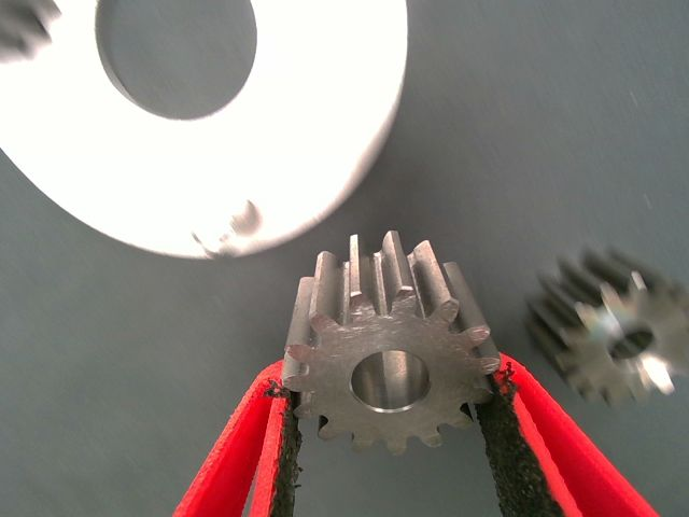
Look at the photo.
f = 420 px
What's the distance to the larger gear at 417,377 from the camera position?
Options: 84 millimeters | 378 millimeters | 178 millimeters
84 millimeters
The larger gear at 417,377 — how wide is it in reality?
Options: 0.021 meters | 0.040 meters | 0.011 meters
0.040 meters
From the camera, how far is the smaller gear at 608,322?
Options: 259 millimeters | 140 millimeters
140 millimeters
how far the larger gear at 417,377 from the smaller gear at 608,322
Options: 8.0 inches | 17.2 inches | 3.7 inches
3.7 inches
